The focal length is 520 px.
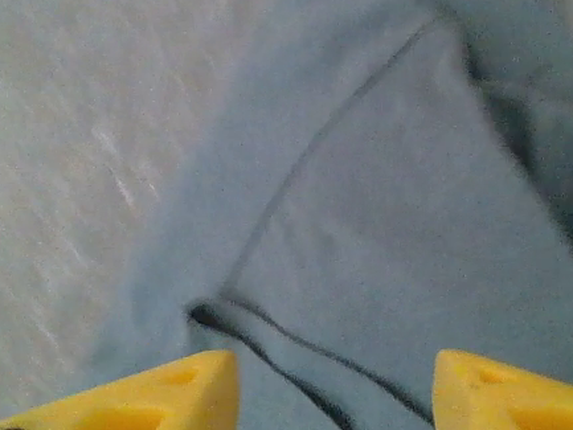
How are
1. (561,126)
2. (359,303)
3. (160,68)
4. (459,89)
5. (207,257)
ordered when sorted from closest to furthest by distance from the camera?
(561,126) → (459,89) → (359,303) → (207,257) → (160,68)

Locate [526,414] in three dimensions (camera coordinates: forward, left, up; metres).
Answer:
(0.070, -0.033, -0.027)

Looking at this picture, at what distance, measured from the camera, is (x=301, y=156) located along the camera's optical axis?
0.678 ft

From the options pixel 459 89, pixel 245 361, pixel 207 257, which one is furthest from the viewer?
pixel 207 257

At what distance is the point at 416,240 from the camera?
0.564 feet

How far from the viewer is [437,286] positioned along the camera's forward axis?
16.7cm

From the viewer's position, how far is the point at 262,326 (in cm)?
22.1

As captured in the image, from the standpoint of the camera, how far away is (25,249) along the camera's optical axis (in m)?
0.388

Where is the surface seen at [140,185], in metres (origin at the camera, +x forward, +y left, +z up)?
(0.285, 0.078, 0.016)

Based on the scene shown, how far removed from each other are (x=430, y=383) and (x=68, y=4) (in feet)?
1.063

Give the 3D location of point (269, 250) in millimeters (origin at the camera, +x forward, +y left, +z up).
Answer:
(220, 7, -15)

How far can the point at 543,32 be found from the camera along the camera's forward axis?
0.141 metres

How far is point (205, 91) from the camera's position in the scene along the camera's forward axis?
0.247 meters

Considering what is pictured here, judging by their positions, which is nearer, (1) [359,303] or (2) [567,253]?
(2) [567,253]

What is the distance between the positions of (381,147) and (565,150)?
0.062 metres

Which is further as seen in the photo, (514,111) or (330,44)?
(330,44)

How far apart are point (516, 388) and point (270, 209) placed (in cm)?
15.3

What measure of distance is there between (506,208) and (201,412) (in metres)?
0.112

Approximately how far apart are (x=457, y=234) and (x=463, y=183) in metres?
0.017

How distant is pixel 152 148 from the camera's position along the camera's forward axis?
0.278 meters

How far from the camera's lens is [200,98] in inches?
9.86

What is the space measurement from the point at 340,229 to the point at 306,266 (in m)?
0.023

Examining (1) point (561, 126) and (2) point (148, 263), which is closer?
(1) point (561, 126)
